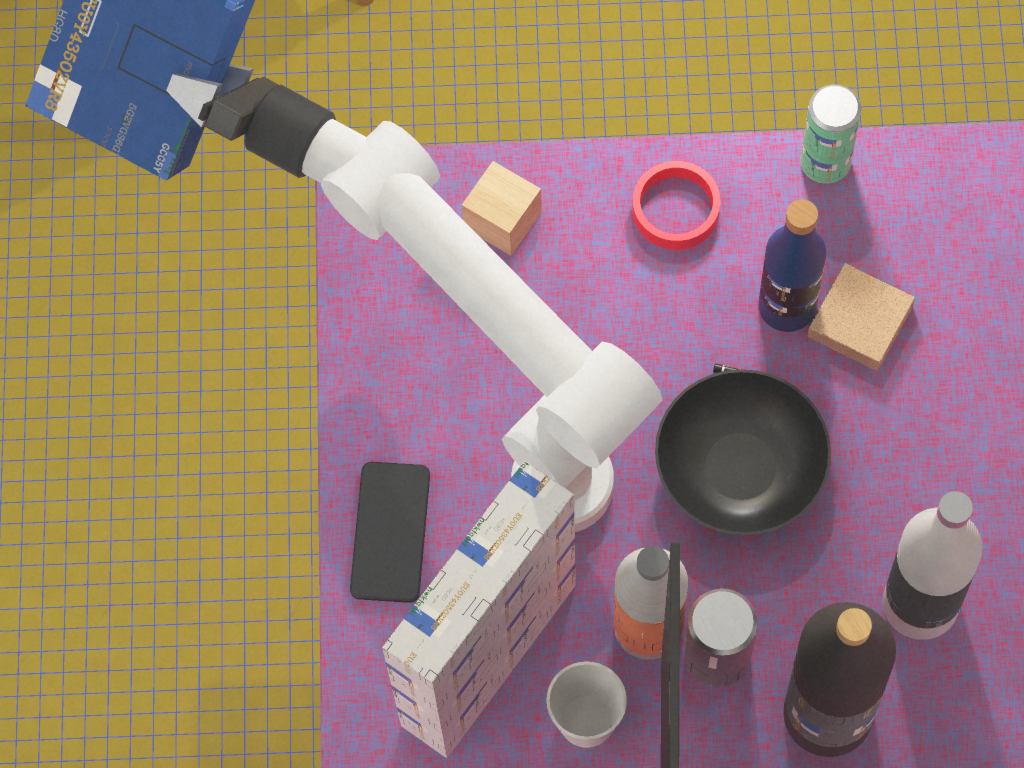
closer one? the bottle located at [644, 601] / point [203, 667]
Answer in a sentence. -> The bottle located at [644, 601] is closest.
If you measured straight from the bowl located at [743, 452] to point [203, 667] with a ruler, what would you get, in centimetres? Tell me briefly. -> Close to 96 centimetres.
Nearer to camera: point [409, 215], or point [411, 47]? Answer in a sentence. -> I'd say point [409, 215].
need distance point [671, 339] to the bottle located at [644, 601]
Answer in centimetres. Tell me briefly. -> 37 centimetres
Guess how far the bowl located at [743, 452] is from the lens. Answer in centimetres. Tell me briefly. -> Somewhere near 299 centimetres.
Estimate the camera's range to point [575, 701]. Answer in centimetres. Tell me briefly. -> Looks like 290 centimetres.
